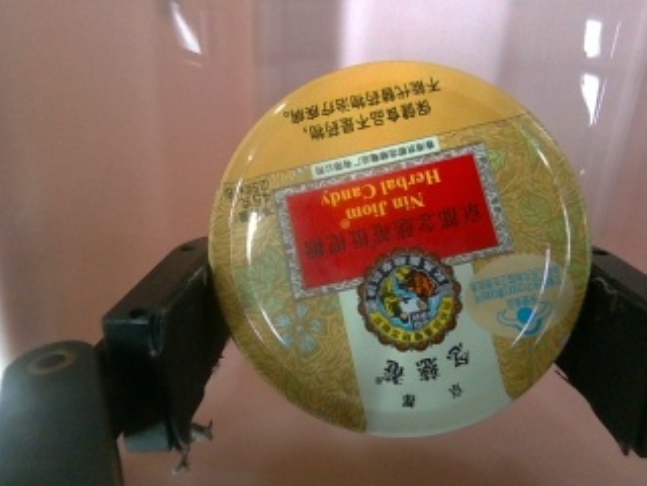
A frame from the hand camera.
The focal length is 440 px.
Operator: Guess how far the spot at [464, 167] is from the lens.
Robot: 0.077 meters
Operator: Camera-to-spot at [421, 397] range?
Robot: 0.079 meters
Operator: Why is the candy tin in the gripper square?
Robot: The candy tin isn't square; it is round.
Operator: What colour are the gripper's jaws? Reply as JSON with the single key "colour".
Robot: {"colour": "black"}
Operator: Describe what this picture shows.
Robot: A black gripper is holding a round tin of Nin Jiom Herbal Candy, seen upside down against a shiny pinkish background.
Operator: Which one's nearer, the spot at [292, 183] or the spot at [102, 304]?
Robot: the spot at [292, 183]
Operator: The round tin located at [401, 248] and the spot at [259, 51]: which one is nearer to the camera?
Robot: the round tin located at [401, 248]
